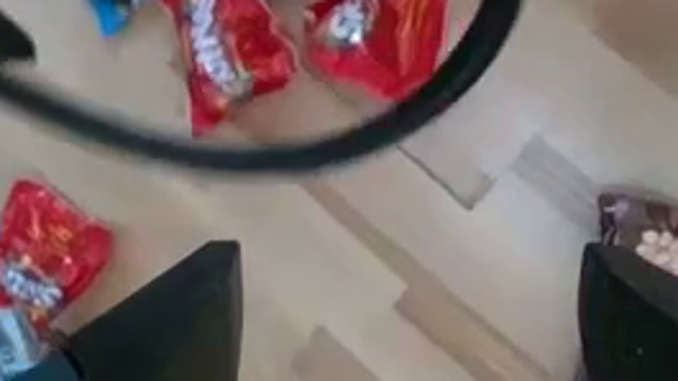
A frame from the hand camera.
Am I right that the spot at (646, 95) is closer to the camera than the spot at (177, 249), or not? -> Yes
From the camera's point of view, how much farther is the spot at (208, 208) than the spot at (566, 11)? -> 7.8cm
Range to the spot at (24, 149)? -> 44.0cm
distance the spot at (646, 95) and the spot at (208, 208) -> 20.4cm
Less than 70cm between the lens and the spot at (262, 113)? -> Yes
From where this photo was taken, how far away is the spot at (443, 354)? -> 36.6cm
